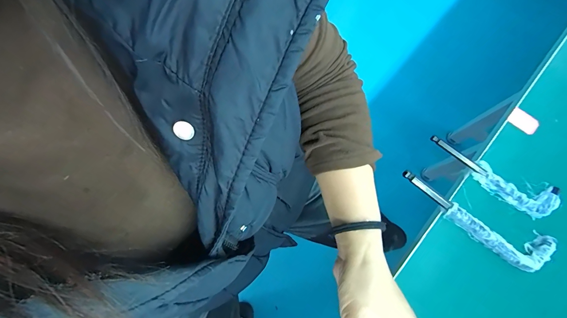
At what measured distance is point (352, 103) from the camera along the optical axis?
0.30 m

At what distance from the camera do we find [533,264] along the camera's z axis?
1.063ft

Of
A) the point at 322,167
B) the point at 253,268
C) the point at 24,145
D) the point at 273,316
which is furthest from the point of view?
the point at 273,316

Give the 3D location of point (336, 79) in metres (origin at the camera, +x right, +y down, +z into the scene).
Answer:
(0.056, -0.084, 0.305)

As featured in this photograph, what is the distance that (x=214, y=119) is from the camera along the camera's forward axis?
0.12m

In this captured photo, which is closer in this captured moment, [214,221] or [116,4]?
[116,4]

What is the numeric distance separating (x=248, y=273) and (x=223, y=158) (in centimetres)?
35.0

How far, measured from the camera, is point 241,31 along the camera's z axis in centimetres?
11.1

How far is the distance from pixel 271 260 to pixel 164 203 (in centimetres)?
94.9

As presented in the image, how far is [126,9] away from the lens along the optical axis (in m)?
0.11

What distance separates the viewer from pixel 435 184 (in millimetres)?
1066

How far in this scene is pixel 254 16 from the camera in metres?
0.11

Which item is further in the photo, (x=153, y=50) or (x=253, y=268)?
(x=253, y=268)

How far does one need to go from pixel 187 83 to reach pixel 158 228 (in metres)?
0.12

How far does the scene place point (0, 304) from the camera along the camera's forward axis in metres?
0.12

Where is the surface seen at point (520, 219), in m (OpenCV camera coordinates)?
(0.288, 0.074, 0.350)

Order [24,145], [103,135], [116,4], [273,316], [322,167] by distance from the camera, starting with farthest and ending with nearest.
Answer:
[273,316] → [322,167] → [103,135] → [24,145] → [116,4]

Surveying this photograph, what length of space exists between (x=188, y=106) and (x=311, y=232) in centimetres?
48.3

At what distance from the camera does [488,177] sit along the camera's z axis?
1.157 feet

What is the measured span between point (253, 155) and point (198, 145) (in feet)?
0.12

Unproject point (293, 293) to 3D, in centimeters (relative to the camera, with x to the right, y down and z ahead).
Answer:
(3.4, 46.5, 99.3)

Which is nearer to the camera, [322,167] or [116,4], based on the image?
[116,4]

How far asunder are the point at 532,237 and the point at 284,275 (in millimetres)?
819
